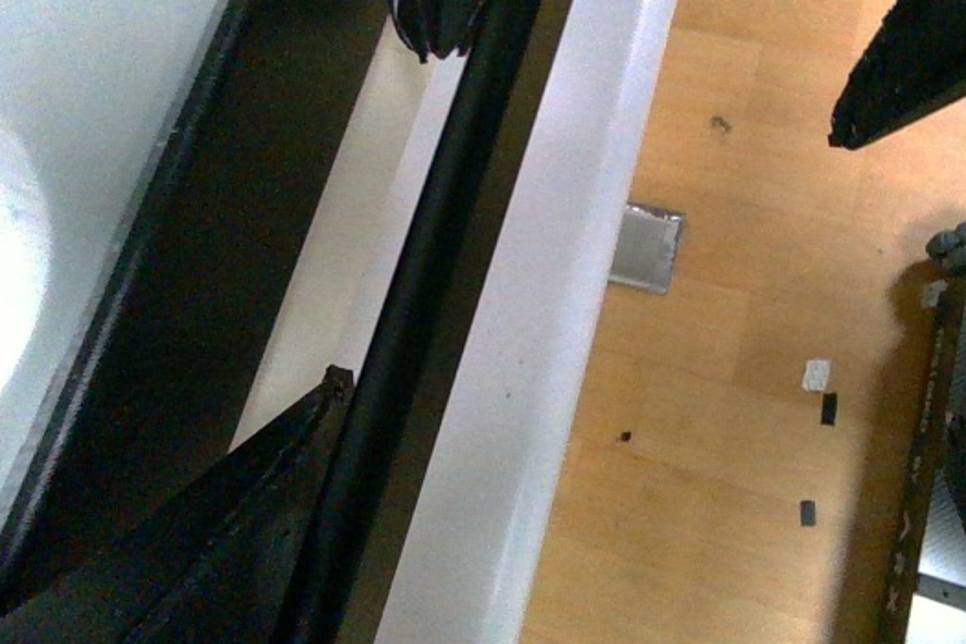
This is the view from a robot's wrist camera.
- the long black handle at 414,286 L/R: left
